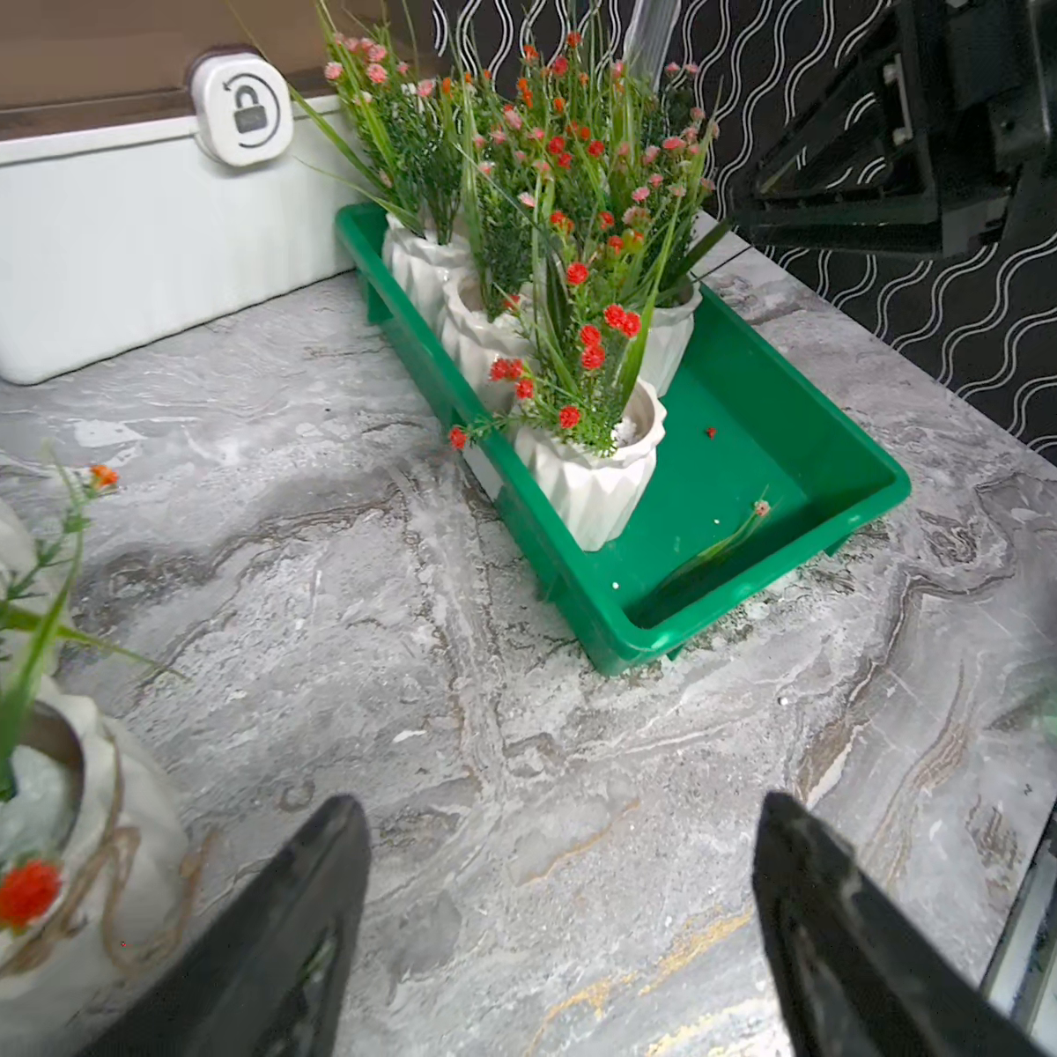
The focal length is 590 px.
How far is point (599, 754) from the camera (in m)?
0.295
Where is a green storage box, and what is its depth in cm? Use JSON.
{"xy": [785, 449], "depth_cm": 44.4}
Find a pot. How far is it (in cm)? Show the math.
Pixel: (591, 486)
Endpoints: (546, 495), (663, 422)
Apparent size = √((663 − 546)² + (495 − 422)²) = 138 px
Physical size ≈ 7.5 cm
Depth = focal length × physical size ÷ apparent size = 590 × 7.5 ÷ 138 = 32.1 cm
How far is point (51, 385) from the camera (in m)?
0.354
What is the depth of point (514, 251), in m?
0.338
